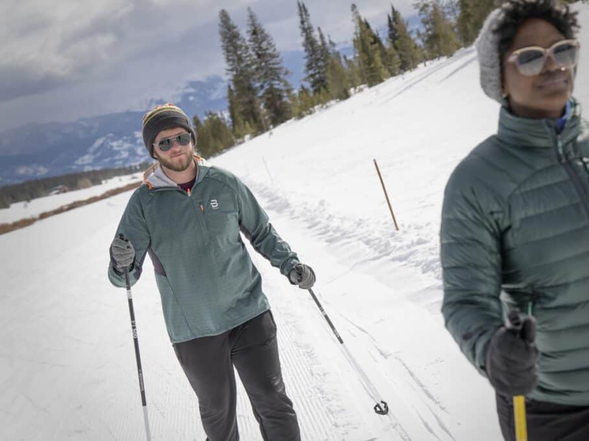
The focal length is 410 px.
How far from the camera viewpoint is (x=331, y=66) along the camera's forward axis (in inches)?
1818

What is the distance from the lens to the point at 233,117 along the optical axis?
6359cm

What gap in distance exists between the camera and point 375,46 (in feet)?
163

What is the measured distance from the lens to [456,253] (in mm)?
1350

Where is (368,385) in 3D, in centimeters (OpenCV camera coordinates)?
(65, 146, 361)

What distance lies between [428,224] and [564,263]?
5735 millimetres

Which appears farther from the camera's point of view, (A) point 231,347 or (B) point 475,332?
(A) point 231,347

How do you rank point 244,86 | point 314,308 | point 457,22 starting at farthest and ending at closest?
1. point 244,86
2. point 457,22
3. point 314,308

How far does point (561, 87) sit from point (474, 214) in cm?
52

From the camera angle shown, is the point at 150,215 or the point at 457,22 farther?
the point at 457,22

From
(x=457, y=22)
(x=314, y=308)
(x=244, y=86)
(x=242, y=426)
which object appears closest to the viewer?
(x=242, y=426)

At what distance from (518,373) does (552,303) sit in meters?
0.28

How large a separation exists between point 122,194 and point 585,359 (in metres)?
39.8

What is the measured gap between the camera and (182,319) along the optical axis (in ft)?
8.98

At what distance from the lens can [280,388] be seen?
9.21ft

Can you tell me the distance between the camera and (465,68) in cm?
2527

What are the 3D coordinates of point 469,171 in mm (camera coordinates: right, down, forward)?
(583, -163, 1356)

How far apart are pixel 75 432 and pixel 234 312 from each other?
281cm

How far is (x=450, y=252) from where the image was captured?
1.37 meters

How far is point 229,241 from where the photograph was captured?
2828 mm

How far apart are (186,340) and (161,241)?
0.68 m

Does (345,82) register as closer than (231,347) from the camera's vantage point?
No

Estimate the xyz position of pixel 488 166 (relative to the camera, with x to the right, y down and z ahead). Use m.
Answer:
(0.64, -0.18, 1.34)
